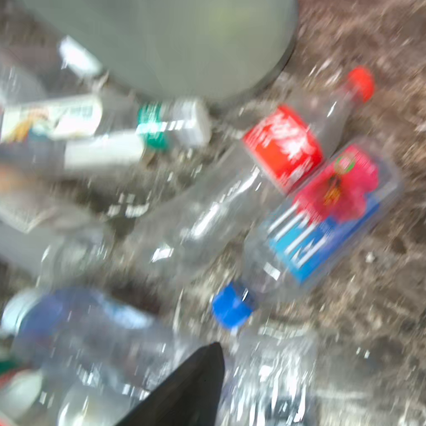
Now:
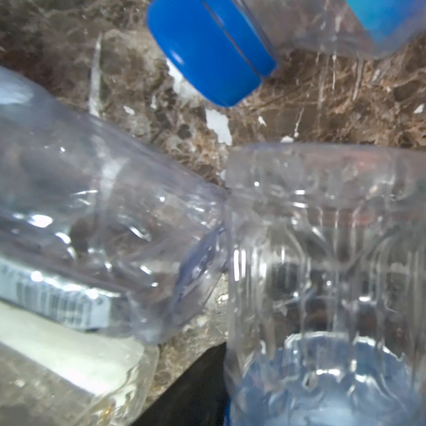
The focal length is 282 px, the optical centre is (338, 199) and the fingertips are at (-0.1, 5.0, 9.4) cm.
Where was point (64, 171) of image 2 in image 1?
[158, 355]
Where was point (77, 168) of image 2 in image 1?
[164, 353]
